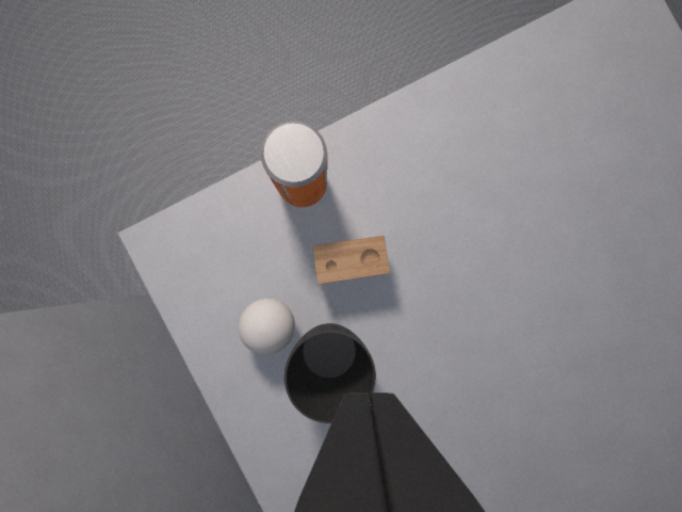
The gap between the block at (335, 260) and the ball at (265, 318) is 1.8 in.
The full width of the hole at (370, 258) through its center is 0.9 in.
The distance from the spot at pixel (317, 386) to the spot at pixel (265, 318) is 4.2 in.
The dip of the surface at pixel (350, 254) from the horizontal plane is 0°.
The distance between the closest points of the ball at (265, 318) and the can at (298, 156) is 4.7 in.
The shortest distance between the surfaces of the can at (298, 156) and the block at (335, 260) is 2.2 in.
